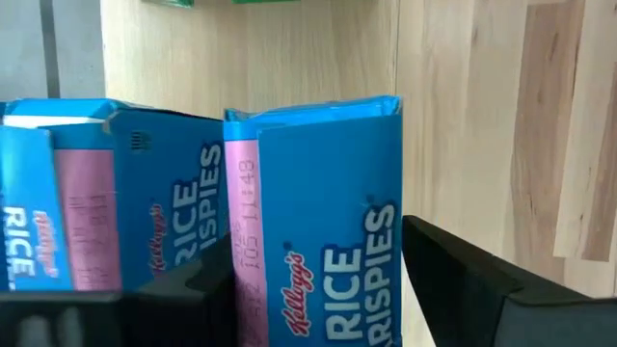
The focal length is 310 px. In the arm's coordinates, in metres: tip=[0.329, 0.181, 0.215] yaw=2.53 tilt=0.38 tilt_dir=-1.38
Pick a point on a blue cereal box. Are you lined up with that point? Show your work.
Blue cereal box: pixel (313, 154)
Where the gripper would land: (339, 230)
Offset right in the image ≈ 0.004 m
Offset up in the image ≈ 0.027 m
Image right, in the arm's axes = (cos(yaw), sin(yaw)) = (cos(2.53), sin(2.53)) = (-0.819, 0.574)
Image up, in the arm's axes = (-sin(yaw), cos(yaw)) = (-0.574, -0.819)
Move = offset right × image right + offset up × image up = 0.004 × (-0.819, 0.574) + 0.027 × (-0.574, -0.819) = (-0.019, -0.020) m
New position = tip + move = (0.329, 0.181) + (-0.019, -0.020) = (0.310, 0.161) m
Distance to move = √((-0.019)² + (-0.020)²) = 0.028 m
Lined up (within 0.02 m)? 0.028 ≥ 0.02, so no
